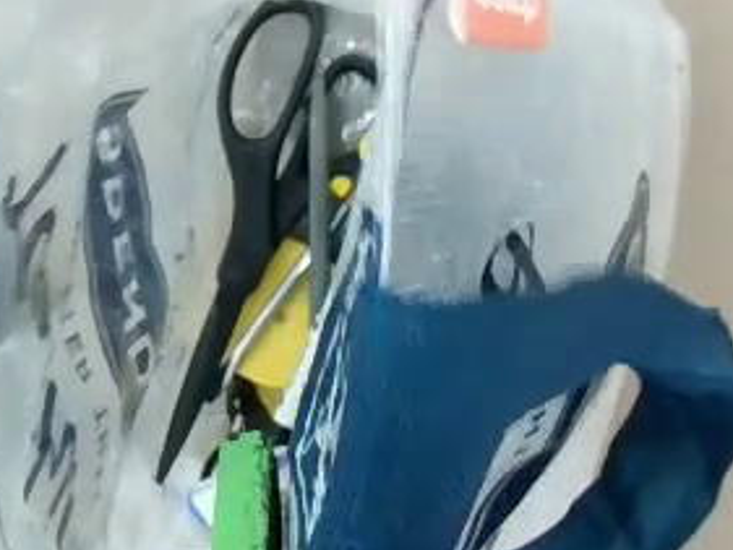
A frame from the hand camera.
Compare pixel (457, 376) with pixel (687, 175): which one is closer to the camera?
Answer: Pixel (457, 376), by the look of it.
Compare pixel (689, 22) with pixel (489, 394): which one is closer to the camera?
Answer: Pixel (489, 394), by the look of it.
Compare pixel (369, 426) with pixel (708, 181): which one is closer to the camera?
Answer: Pixel (369, 426), by the look of it.
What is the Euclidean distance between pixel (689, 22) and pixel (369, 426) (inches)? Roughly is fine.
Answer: About 12 inches, straight-line.
